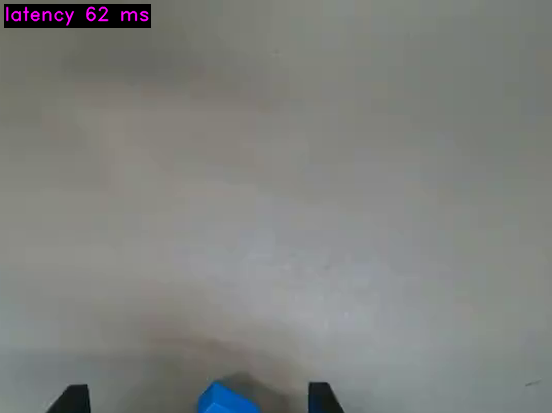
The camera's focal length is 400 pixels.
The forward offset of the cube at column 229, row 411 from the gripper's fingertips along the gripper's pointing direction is 8.3 centimeters.
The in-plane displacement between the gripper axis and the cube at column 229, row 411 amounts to 1.1 centimeters right and 5.6 centimeters down.
